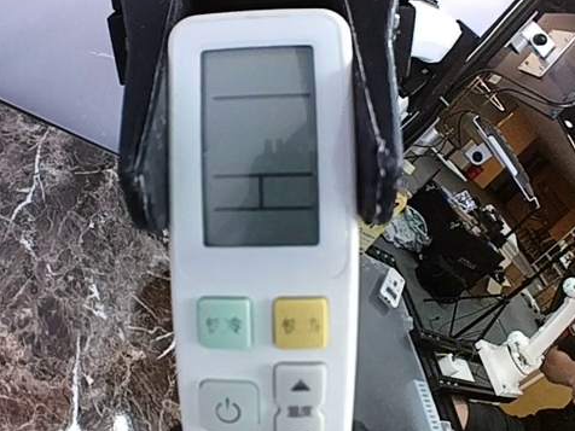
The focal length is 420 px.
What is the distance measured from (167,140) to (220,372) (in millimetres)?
46

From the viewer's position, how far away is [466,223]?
10.866 feet

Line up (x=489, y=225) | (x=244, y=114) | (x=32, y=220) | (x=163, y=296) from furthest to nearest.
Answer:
(x=489, y=225)
(x=163, y=296)
(x=32, y=220)
(x=244, y=114)

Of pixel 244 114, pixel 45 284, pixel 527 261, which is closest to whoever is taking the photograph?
pixel 244 114

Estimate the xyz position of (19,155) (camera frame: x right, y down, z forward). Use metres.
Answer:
(-0.341, -0.079, 0.451)

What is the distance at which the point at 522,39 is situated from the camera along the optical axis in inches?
24.45

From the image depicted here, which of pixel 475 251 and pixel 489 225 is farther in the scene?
pixel 489 225

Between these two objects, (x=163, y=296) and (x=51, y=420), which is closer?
(x=51, y=420)

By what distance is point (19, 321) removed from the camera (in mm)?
320

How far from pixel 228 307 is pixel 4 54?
65.3cm

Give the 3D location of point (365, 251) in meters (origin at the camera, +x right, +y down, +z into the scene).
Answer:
(0.174, 0.080, 0.915)

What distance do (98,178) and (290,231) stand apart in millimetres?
523

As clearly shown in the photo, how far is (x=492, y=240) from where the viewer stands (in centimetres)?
347.7

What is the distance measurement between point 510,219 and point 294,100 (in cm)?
525.8

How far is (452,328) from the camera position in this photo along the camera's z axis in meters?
2.984

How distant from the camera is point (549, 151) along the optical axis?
4492 millimetres

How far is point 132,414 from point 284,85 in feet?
1.197

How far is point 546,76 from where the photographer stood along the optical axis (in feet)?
1.945

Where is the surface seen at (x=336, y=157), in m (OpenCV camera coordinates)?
(0.009, -0.011, 0.075)

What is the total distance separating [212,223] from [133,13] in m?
0.055

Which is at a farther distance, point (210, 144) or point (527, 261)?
point (527, 261)

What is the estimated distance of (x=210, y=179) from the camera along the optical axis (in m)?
0.074

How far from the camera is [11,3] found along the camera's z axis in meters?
0.453
